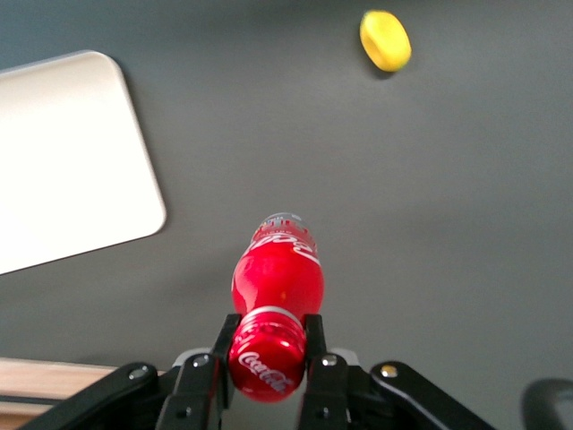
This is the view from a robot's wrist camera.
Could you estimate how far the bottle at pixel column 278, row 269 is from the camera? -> 0.168 m
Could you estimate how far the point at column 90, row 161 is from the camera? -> 0.506 m
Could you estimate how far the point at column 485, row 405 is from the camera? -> 0.599 m
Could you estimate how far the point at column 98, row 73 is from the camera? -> 0.489 m
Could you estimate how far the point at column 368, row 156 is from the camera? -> 0.520 m
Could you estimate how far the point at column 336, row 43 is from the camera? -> 0.490 m
